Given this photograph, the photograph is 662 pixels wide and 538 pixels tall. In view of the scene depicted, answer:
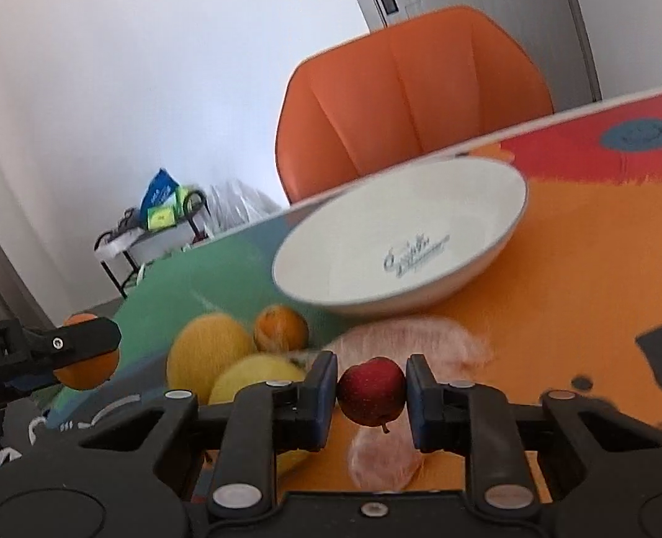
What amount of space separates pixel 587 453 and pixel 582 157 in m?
0.404

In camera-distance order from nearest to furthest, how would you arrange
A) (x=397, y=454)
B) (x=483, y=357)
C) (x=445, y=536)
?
(x=445, y=536) < (x=397, y=454) < (x=483, y=357)

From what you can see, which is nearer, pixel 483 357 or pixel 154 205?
pixel 483 357

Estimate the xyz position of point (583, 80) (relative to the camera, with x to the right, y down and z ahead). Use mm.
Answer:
(1092, -826, 1682)

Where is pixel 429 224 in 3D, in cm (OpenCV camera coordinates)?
(8.3, -3.8, 38.2)

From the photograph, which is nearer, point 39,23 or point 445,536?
point 445,536

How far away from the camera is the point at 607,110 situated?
0.456 meters

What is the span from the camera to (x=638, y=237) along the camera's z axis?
0.862 ft

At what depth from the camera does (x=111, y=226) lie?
2.315 meters

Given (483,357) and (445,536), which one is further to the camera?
(483,357)

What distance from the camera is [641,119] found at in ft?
1.316

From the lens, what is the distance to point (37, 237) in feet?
7.904

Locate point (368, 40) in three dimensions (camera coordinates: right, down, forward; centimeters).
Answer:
(6.3, -42.0, 77.5)

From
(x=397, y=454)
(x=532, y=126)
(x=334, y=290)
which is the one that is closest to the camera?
(x=397, y=454)

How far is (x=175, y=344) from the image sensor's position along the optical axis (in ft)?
0.941

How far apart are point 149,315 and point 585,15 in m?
1.895

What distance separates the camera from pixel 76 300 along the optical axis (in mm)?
2618

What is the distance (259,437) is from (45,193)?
9.018 feet

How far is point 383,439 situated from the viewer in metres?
0.204

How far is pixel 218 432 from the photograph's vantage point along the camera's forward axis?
9.0cm

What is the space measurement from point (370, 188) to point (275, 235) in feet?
0.504

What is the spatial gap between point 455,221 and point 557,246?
0.306 feet

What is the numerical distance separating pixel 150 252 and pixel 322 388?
229.1 cm
